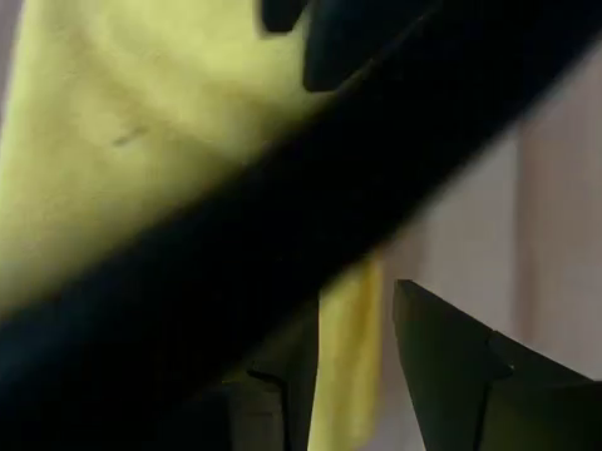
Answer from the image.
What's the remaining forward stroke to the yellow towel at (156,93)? 0.085m.
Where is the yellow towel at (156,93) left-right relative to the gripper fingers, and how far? Left: 0.083m.
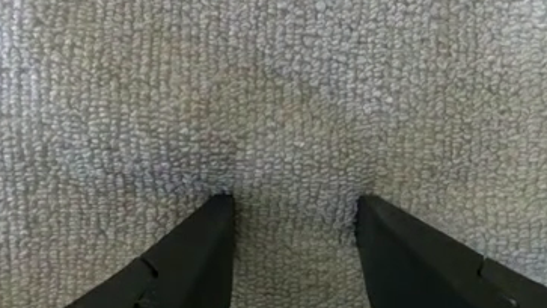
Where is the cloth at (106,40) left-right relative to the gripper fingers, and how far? Left: 0.041m.
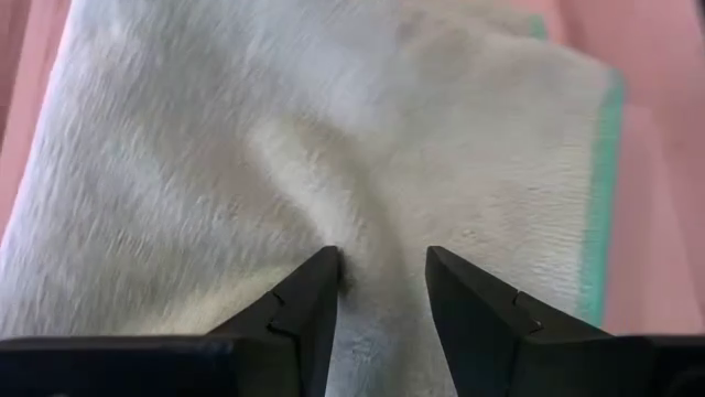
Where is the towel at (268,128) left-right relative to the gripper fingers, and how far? Left: 0.041m.
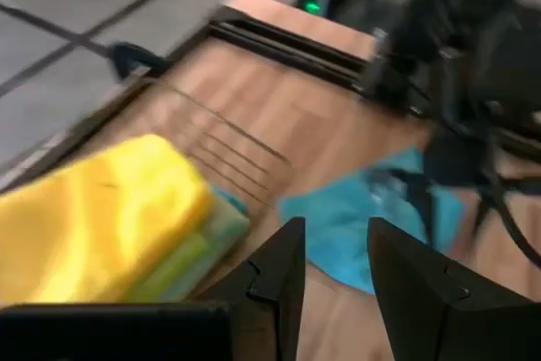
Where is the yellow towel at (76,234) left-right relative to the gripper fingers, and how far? Left: 0.226m.
